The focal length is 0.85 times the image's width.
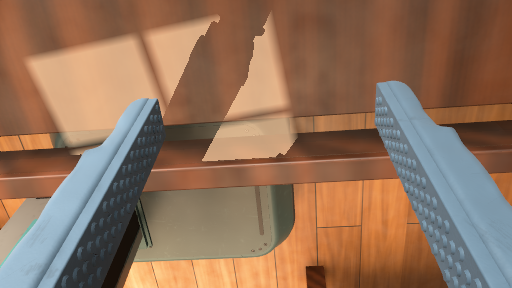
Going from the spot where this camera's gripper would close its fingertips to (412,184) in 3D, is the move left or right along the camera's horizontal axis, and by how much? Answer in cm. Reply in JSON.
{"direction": "right", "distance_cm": 3.9}

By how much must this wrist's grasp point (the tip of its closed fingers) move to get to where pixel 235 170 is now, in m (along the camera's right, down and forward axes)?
(-0.019, 0.032, 0.153)

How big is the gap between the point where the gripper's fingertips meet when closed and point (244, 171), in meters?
0.157

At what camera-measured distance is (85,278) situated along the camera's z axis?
0.100 meters

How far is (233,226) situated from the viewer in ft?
3.479

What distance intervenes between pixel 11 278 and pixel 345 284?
5.030ft

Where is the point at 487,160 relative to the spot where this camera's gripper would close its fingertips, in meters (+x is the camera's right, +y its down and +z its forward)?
(0.159, 0.025, 0.141)

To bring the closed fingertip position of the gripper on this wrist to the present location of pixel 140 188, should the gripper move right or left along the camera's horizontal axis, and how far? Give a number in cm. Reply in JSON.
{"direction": "left", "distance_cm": 4.1}

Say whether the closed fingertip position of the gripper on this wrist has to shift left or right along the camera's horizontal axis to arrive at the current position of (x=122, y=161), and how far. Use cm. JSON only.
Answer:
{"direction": "left", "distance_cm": 4.3}

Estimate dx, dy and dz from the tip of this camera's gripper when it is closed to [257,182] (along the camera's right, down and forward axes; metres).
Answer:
(-0.003, 0.041, 0.158)

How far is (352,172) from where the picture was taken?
0.318 m

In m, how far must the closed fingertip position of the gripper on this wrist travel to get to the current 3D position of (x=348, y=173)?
0.167

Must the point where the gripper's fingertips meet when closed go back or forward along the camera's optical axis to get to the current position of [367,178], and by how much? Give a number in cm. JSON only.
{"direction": "forward", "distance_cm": 15.2}

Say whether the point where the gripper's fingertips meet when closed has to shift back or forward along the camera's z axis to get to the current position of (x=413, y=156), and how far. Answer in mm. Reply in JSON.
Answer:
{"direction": "back", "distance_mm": 49}

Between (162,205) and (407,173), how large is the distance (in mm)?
959

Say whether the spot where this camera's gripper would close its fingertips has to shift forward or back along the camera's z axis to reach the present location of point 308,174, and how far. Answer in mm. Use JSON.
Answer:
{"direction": "forward", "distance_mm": 153}

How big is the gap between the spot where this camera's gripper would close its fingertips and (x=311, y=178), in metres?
0.163

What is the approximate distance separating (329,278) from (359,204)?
32.4 centimetres

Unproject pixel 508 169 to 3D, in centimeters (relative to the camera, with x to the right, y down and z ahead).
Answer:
(17.9, 1.8, 31.2)

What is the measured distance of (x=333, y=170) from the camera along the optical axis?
0.318 meters
